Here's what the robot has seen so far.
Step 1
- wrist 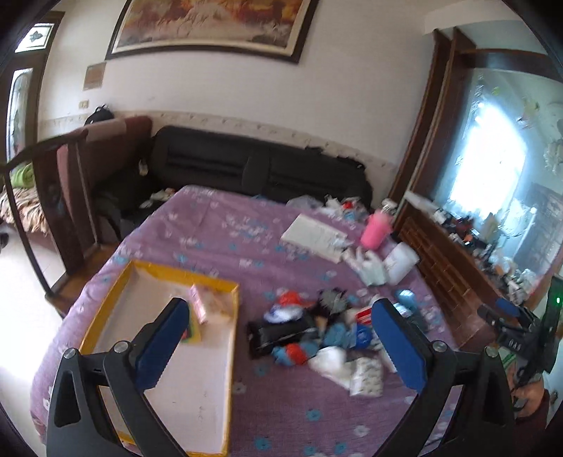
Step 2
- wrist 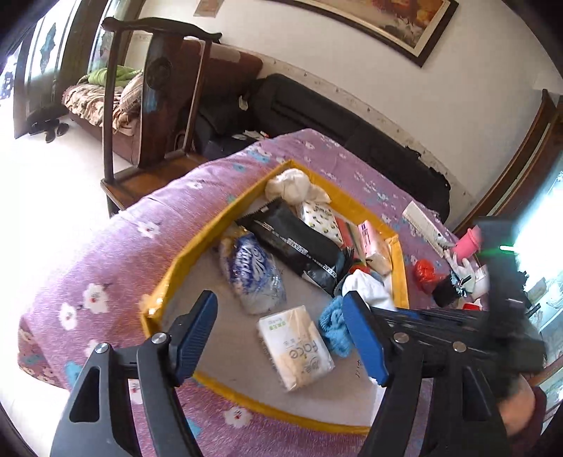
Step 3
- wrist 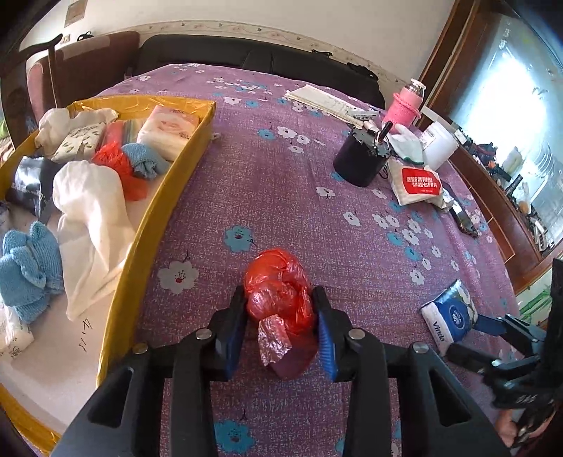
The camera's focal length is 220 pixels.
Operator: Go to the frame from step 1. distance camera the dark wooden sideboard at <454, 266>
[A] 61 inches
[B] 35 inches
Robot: [B] 35 inches
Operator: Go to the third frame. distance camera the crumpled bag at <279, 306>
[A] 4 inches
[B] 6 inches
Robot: [A] 4 inches
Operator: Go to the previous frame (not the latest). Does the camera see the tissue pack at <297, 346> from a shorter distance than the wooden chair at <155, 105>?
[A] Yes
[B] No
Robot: [A] Yes
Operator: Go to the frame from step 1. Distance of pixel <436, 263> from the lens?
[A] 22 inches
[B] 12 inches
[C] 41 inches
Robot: [C] 41 inches
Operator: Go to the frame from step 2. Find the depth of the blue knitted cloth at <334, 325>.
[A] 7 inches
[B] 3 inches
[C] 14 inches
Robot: [A] 7 inches
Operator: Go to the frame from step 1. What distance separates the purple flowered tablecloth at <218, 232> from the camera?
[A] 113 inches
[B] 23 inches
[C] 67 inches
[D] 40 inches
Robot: [B] 23 inches
